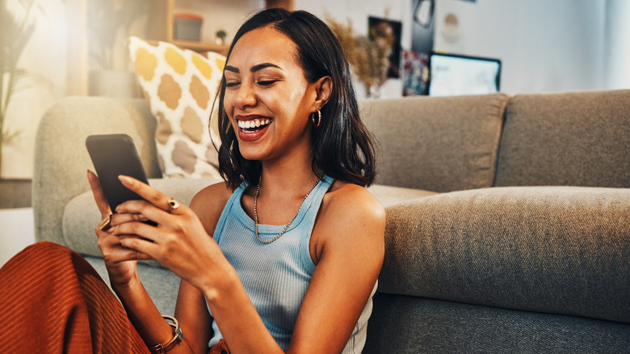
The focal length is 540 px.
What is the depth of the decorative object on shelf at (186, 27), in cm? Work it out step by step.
Edges: (173, 27), (202, 27)
Real span ≈ 16.4 cm
Span in the image = 202 - 173 = 29 px
Distance = focal length * real span / span in the image = 540 * 16.4 / 29 = 305.4 cm
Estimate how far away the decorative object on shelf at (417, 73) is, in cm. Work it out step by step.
Edges: (416, 52), (413, 96)
Real span ≈ 33.6 cm
Span in the image = sqrt((416 - 413)^2 + (96 - 52)^2) = 44 px
Distance = focal length * real span / span in the image = 540 * 33.6 / 44 = 412.4 cm
